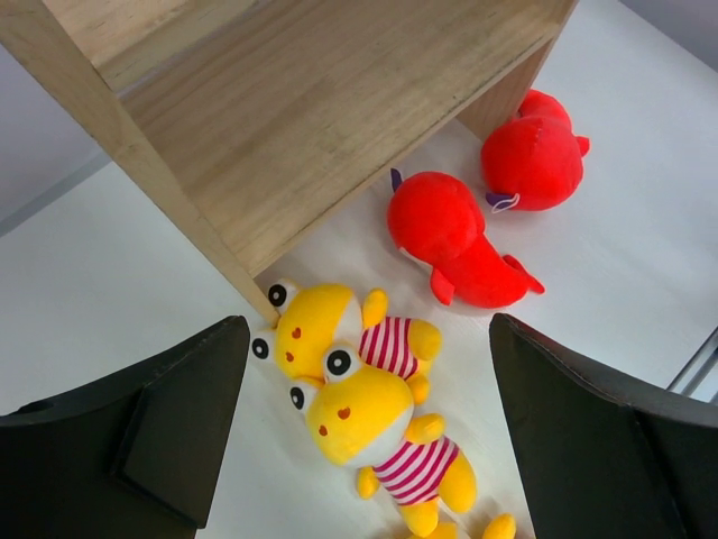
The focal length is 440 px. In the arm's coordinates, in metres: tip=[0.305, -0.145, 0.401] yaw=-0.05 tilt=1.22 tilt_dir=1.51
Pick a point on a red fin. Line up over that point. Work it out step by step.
Red fin: pixel (442, 289)
Going straight down, the gripper lands at: (366, 393)
Offset right in the picture ≈ 0.085 m
Offset up in the picture ≈ 0.116 m
Picture right, in the arm's axes = (cos(yaw), sin(yaw)) = (cos(-0.05), sin(-0.05)) = (0.999, -0.050)
Picture up, in the arm's axes = (-sin(yaw), cos(yaw)) = (0.050, 0.999)
Move = offset right × picture right + offset up × picture up = 0.085 × (0.999, -0.050) + 0.116 × (0.050, 0.999) = (0.091, 0.112) m
Goal = tip + move = (0.305, -0.145) + (0.091, 0.112) = (0.396, -0.033) m
Distance to move = √(0.091² + 0.112²) = 0.144 m
Lined up before moving (within 0.02 m)? 0.144 ≥ 0.02, so no
